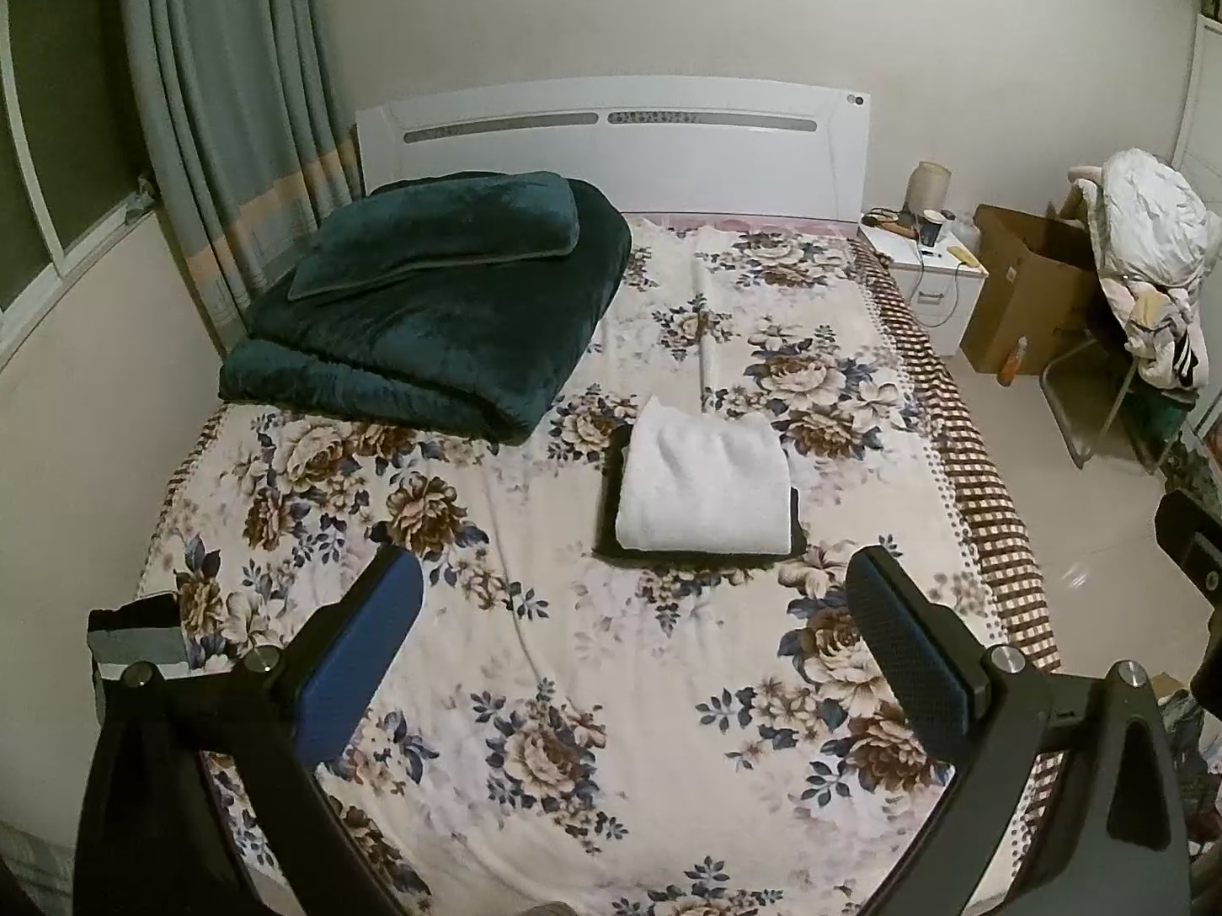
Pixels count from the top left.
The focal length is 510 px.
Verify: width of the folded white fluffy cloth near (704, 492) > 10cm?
yes

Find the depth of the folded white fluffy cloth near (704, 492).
703mm

